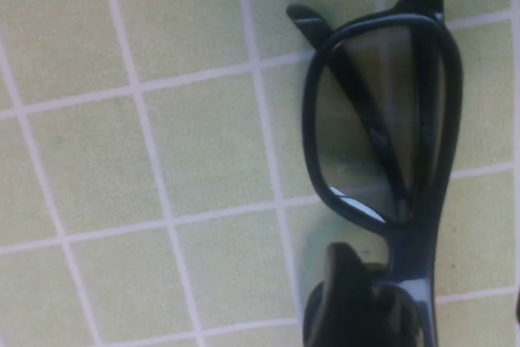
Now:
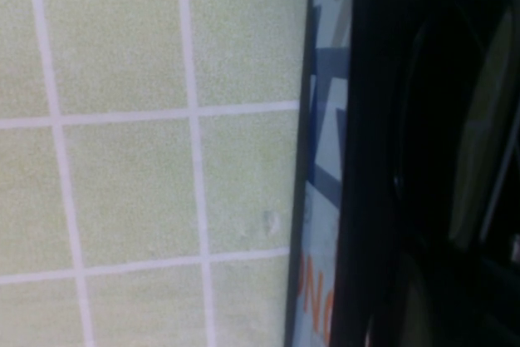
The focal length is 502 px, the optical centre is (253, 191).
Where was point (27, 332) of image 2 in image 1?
out of view
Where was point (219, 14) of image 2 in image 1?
out of view
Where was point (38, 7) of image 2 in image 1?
out of view
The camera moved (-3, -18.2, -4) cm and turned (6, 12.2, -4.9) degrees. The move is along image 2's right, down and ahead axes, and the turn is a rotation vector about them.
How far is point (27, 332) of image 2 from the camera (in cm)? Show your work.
Same point in image 1: out of view, so can't triangulate
Estimated depth ≈ 16.1 cm
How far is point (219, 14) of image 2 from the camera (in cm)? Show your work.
Same point in image 1: out of view, so can't triangulate
Estimated depth ≈ 14.6 cm
